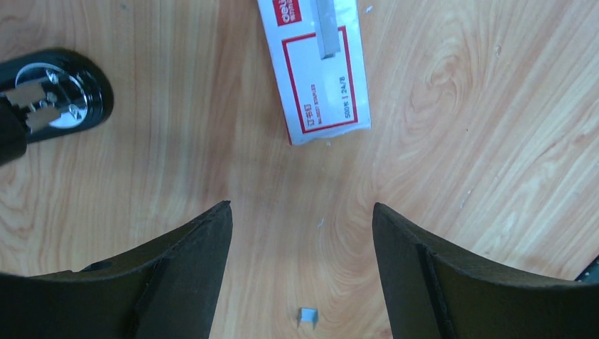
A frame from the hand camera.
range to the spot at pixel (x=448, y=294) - 3 inches
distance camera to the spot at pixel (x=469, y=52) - 6 inches
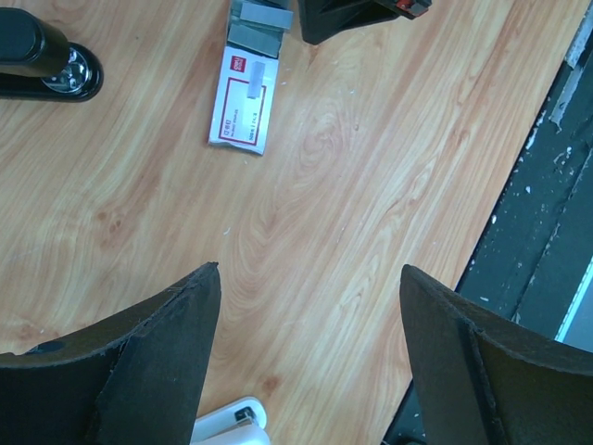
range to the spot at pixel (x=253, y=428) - 11 inches
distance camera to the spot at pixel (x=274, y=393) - 12 inches
